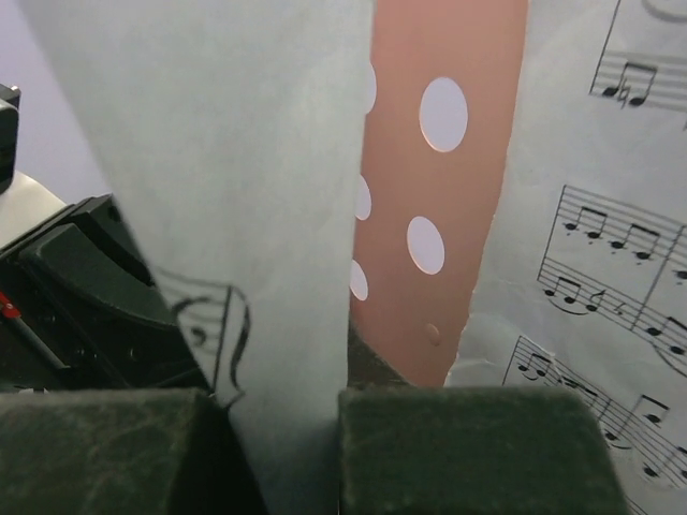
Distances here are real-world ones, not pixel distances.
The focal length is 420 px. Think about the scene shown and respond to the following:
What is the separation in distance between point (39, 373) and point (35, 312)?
0.029m

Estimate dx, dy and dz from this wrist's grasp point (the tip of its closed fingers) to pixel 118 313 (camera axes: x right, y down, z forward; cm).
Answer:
(-8.5, 0.2, 1.8)

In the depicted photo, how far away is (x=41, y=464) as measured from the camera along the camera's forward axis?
0.100 feet

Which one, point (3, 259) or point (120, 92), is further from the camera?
point (3, 259)

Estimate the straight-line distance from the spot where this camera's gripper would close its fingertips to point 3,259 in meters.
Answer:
0.121

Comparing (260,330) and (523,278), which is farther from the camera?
(523,278)

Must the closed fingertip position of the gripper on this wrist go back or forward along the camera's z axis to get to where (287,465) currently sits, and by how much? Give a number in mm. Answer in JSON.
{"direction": "back", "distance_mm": 86}

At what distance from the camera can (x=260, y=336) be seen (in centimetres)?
5.9

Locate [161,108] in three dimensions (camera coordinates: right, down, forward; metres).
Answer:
(-0.021, -0.017, 0.047)

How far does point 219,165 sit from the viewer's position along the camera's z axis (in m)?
0.050

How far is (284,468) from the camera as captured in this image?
6.4 centimetres

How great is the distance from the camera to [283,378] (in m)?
0.061

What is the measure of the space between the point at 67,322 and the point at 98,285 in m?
0.019

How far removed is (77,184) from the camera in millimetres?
500

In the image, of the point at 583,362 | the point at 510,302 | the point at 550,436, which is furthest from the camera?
the point at 510,302

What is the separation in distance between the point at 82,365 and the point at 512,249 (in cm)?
17.5

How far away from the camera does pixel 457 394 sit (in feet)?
0.111

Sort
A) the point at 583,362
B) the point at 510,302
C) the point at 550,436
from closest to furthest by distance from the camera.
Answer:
the point at 550,436 < the point at 583,362 < the point at 510,302

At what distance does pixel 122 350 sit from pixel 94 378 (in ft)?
0.051

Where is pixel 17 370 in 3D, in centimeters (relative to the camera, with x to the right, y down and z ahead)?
(-13.6, 4.5, 17.1)

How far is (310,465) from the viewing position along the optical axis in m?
0.064

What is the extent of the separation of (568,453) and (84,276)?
0.178 m

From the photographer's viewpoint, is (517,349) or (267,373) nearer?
(267,373)

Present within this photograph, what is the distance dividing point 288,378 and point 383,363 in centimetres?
3.7

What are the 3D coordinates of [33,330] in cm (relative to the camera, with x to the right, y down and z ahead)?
(-12.1, 2.7, 16.0)

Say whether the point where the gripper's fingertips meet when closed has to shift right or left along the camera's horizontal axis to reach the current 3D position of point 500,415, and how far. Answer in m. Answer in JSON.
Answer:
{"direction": "right", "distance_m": 0.018}

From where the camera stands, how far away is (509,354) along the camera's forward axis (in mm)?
151
